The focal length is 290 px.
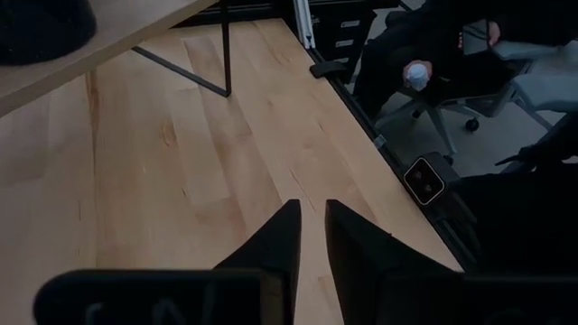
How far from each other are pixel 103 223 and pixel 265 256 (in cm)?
28.9

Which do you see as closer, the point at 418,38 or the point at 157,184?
the point at 157,184

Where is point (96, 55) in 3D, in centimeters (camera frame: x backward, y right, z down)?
(-22.0, -14.8, -8.4)

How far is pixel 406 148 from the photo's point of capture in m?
1.510

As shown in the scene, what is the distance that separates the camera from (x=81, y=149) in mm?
335

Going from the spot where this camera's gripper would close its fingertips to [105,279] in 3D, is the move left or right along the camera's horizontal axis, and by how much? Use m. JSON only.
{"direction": "left", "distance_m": 0.032}

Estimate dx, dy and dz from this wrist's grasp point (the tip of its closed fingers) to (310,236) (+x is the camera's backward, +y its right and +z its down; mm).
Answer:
(-195, 10, 54)

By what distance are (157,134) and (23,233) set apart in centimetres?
16.1

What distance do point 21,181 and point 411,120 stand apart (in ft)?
5.459

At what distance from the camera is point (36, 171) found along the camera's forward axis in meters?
0.311

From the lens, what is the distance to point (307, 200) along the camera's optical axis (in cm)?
32.9

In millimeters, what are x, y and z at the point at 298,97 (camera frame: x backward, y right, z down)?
(-433, 11, -101)

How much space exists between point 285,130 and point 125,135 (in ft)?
0.649

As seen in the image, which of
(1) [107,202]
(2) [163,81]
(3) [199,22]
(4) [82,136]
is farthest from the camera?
(3) [199,22]

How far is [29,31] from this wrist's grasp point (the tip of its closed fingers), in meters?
0.225

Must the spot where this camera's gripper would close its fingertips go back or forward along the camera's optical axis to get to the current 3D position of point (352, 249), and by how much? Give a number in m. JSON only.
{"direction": "back", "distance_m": 0.036}

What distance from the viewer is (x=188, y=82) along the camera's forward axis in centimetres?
42.5

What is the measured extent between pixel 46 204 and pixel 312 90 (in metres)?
0.354

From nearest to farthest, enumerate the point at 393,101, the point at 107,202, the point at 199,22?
the point at 107,202
the point at 199,22
the point at 393,101

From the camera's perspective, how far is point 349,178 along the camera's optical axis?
0.355 m

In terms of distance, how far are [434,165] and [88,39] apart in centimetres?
33.9

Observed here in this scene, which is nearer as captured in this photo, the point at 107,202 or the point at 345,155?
the point at 107,202

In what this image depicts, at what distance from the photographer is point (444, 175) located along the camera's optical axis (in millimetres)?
308

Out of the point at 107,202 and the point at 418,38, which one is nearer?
the point at 107,202

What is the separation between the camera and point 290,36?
533 millimetres

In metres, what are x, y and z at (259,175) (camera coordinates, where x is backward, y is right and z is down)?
(-0.342, -0.037, 0.012)

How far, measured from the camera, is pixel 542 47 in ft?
3.122
